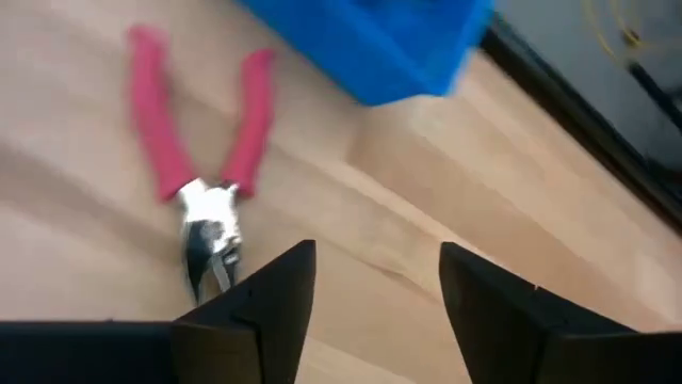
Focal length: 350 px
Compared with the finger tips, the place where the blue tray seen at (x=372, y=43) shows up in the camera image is higher.
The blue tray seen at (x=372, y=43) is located 10.7 centimetres from the end effector's fingertips.
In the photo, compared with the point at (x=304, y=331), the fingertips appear higher.
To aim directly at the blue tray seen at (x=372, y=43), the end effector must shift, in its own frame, up.
